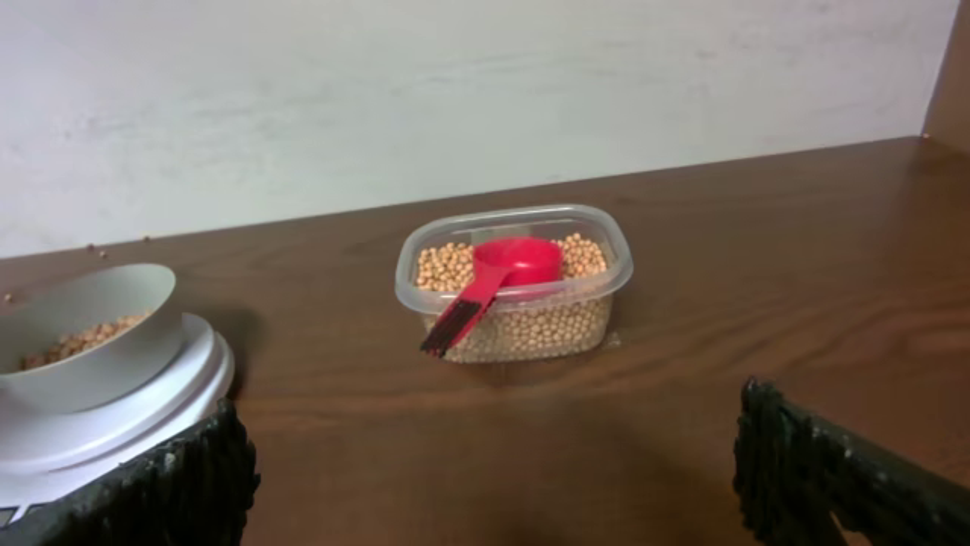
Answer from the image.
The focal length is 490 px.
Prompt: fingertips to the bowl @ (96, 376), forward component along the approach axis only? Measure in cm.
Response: 16.5

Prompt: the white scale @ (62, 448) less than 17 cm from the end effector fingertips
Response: No.

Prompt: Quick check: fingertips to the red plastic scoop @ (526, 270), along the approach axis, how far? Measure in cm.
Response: 22.0

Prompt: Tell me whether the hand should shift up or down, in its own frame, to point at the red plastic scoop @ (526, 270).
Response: down

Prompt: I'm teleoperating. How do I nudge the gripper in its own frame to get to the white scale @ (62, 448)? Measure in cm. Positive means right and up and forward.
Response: -24.5, -14.2, +14.2

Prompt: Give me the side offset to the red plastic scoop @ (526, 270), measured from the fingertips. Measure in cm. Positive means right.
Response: +2.8

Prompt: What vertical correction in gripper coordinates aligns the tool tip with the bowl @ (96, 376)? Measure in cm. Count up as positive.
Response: -10.8

